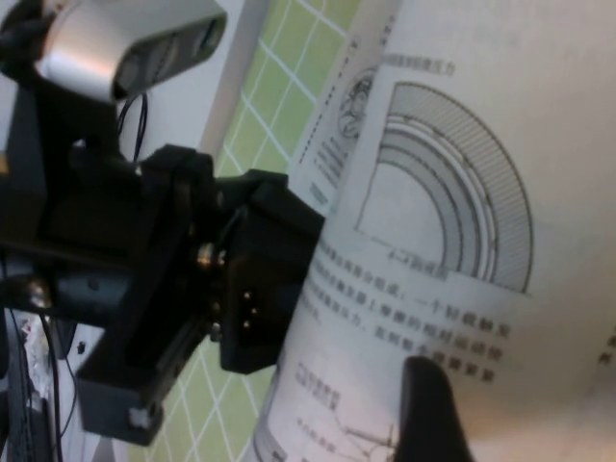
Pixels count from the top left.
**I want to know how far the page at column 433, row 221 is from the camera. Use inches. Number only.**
4.6

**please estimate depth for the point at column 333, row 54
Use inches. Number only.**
13.8

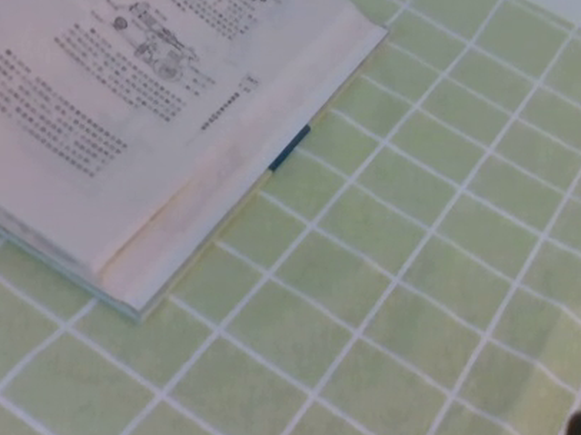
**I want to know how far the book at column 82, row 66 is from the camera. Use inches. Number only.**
16.4

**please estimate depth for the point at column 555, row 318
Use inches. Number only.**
16.7

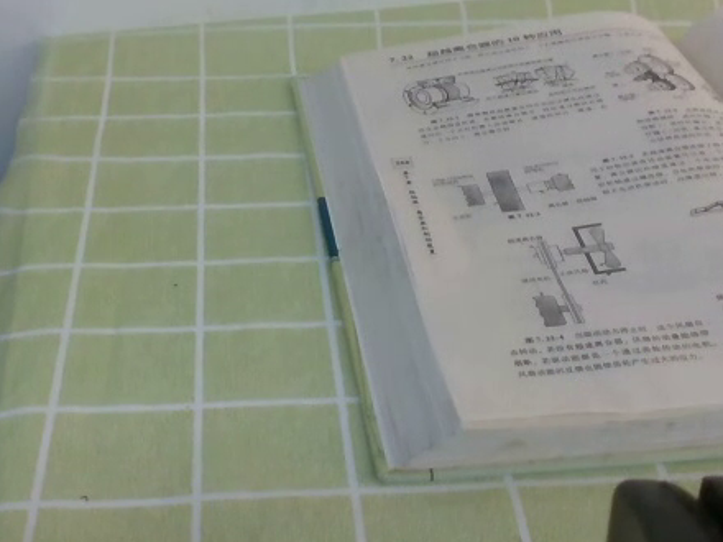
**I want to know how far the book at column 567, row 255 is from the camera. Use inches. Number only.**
15.2

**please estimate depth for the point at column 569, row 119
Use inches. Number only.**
18.1

